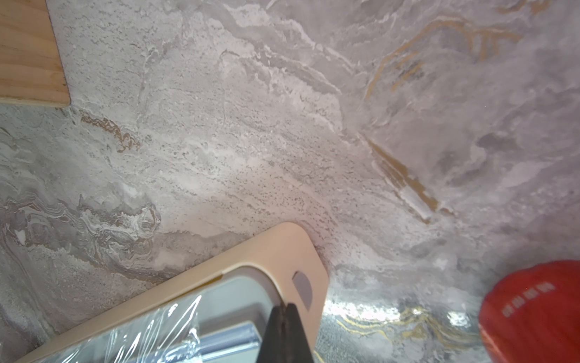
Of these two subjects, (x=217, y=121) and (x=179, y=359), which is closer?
(x=179, y=359)

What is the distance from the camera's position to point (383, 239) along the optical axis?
0.458 ft

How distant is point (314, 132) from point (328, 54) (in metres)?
0.040

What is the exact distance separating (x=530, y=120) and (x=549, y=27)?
1.41 inches

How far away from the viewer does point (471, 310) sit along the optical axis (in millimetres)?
131

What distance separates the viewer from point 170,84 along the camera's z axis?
17.0 cm

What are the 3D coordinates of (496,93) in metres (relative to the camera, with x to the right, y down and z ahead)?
(0.096, -0.038, 0.114)

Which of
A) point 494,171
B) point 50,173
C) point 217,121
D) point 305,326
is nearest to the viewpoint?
point 305,326

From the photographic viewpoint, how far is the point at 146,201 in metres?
0.194

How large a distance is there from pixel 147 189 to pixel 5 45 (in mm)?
139

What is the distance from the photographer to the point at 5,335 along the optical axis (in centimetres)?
31.8

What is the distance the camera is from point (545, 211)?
0.115 meters

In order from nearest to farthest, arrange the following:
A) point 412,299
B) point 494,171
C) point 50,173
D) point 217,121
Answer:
point 494,171 < point 412,299 < point 217,121 < point 50,173

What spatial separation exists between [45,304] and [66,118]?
0.218 m

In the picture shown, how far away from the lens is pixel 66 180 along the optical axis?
8.81 inches

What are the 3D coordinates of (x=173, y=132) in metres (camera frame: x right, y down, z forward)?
(-0.088, -0.035, 0.175)

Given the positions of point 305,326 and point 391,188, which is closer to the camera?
point 305,326

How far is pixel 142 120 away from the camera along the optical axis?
0.183 meters

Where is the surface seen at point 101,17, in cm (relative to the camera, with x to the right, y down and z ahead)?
(-14.8, -12.0, 18.0)

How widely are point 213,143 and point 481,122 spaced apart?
0.154 metres

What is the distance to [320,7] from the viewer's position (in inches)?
5.18

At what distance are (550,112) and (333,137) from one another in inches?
3.75
